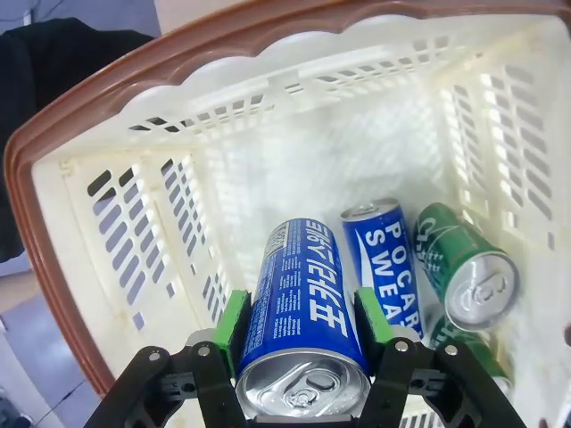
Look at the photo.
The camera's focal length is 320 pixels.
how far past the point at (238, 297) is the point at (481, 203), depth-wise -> 8.0 cm
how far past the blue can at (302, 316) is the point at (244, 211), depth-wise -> 19.5 cm
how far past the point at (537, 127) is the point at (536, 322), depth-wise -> 2.8 cm
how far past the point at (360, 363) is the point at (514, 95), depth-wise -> 2.7 cm
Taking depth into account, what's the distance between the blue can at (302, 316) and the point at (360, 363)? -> 2.7 cm
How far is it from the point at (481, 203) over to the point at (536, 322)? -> 10.4 cm
